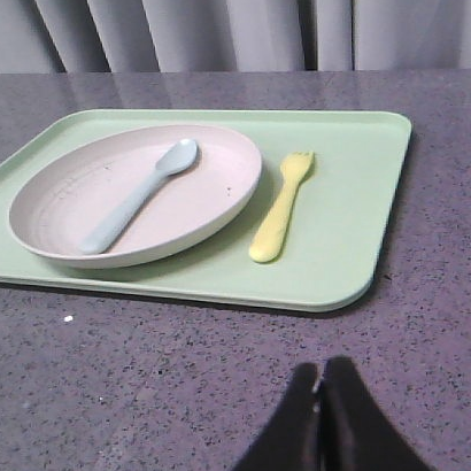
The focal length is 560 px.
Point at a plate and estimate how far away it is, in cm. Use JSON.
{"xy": [75, 192], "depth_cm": 48.3}
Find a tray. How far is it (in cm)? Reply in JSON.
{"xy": [322, 272], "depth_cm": 38.0}
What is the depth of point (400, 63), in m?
0.66
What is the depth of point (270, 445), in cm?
8.1
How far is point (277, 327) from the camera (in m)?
0.35
